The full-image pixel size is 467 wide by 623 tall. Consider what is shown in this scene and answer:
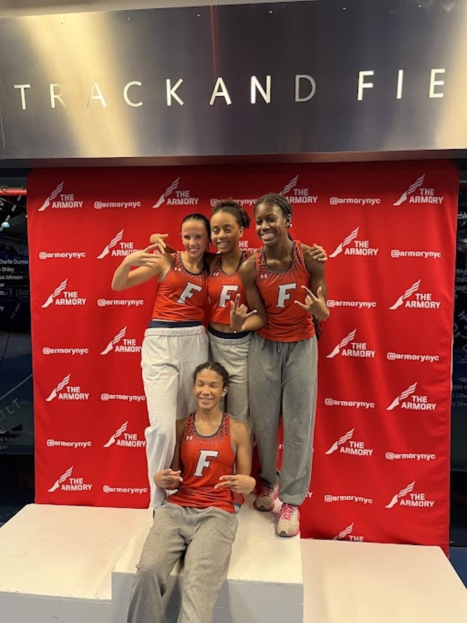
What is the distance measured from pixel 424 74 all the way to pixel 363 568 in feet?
8.83

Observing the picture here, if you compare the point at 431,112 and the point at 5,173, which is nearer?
the point at 431,112

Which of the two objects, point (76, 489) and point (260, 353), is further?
point (76, 489)

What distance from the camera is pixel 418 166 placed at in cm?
284

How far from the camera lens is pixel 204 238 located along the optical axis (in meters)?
2.53

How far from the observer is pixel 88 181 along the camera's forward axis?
3.08 meters

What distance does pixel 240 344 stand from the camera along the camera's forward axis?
2.60 meters

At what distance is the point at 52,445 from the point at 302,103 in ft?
8.71

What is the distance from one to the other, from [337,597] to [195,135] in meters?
2.57

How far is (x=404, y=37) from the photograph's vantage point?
2.42 m

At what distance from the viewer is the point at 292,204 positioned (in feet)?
9.66

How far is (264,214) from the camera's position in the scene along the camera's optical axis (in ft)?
7.52

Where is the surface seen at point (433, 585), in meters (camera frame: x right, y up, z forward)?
(1.08, -1.47, 2.60)

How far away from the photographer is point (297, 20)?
2.44 meters

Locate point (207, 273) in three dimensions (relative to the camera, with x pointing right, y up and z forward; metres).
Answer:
(-0.14, 0.20, 2.63)

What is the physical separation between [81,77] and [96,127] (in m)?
0.26

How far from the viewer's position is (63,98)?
8.74 feet

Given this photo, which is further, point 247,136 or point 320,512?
point 320,512

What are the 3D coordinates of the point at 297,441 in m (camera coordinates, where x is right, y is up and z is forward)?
(0.34, -0.68, 2.52)

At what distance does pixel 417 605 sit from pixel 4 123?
3.40 meters

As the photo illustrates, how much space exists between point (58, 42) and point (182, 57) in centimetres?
69
